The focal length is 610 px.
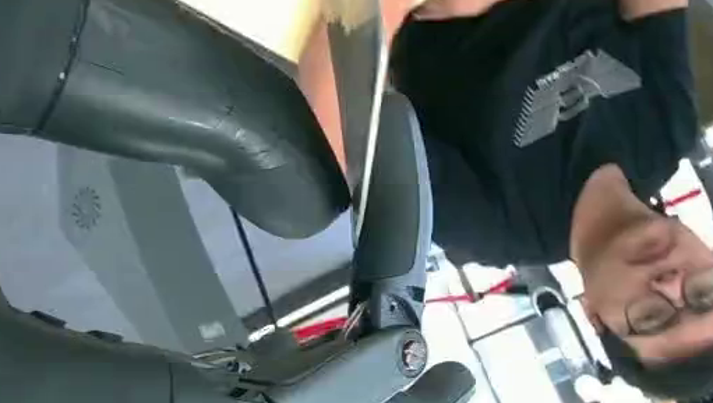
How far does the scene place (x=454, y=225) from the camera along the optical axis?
0.796 metres

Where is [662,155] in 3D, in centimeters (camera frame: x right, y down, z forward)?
(44.0, -6.6, 87.6)

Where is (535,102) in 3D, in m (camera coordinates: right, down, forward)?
(0.240, -0.133, 0.824)

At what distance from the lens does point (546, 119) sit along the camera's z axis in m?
0.827

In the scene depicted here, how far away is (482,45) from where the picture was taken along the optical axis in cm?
82.4

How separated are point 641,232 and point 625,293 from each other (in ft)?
0.257

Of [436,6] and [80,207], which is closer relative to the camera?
[436,6]

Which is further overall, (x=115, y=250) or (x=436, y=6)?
(x=115, y=250)

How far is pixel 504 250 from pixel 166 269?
703mm

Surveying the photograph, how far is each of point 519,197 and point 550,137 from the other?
9.3cm

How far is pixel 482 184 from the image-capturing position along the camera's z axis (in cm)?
80.4

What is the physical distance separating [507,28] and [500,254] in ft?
1.003

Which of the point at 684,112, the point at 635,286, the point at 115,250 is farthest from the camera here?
the point at 115,250

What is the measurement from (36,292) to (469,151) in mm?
2810

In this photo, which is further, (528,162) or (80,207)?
(80,207)

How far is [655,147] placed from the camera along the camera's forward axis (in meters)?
0.870

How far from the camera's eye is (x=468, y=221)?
0.796m

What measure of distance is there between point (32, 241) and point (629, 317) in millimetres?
2435

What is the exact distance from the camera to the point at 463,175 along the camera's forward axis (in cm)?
78.5

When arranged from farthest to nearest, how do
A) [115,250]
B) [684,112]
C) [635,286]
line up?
[115,250]
[684,112]
[635,286]

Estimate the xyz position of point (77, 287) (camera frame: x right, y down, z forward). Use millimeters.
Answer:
(-1470, 457, 3131)

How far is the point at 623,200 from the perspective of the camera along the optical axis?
31.87 inches

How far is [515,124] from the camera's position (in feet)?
2.679
